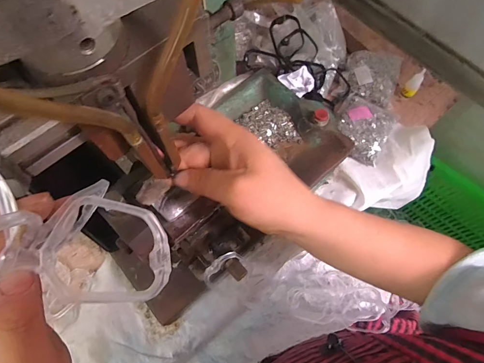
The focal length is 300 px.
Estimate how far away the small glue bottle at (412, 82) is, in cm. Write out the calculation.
Endpoints: (426, 69), (403, 97)
Actual span ≈ 7.7 cm
Apparent span = √((426 - 403)² + (97 - 69)²) = 36 px
Distance from the camera = focal length · actual span / apparent span = 300 · 7.7 / 36 = 64.2 cm
